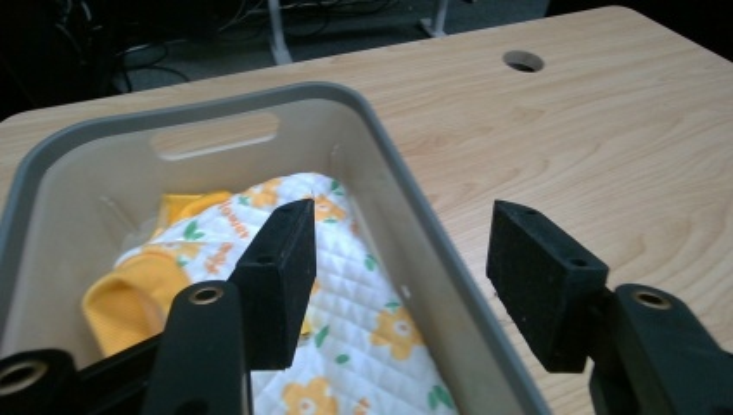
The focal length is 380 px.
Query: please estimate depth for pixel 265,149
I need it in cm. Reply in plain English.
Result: Estimated at 27.2 cm.
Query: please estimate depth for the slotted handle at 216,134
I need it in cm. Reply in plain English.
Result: Estimated at 27.3 cm.
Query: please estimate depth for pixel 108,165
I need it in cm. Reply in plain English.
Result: Estimated at 23.5 cm.
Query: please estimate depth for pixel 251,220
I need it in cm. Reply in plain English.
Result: Estimated at 24.4 cm.
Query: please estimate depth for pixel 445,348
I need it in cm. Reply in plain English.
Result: Estimated at 19.6 cm.
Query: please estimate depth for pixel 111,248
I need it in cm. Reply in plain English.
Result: Estimated at 25.4 cm.
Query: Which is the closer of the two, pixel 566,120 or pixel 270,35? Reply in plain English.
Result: Pixel 566,120 is closer.
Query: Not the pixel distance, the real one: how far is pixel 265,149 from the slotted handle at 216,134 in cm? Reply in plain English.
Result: About 3.8 cm.
